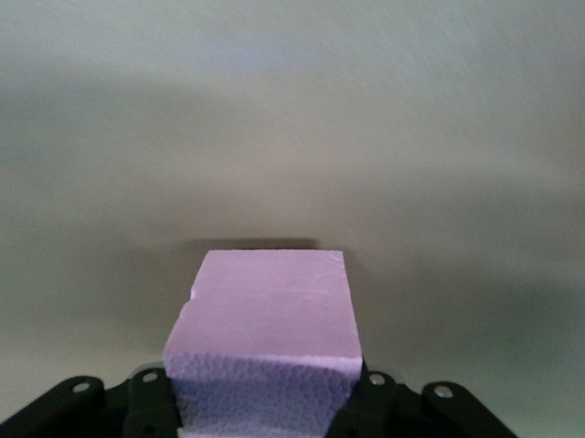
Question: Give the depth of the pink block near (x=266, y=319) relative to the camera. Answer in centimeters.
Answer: about 11.6 cm

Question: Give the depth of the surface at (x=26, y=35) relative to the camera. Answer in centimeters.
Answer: about 13.9 cm

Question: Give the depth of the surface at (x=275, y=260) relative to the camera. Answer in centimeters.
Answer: about 14.8 cm

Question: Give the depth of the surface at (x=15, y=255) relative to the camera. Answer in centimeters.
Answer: about 17.4 cm

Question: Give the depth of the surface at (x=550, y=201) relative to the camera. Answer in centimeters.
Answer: about 16.9 cm

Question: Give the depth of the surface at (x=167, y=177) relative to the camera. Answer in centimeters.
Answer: about 16.1 cm

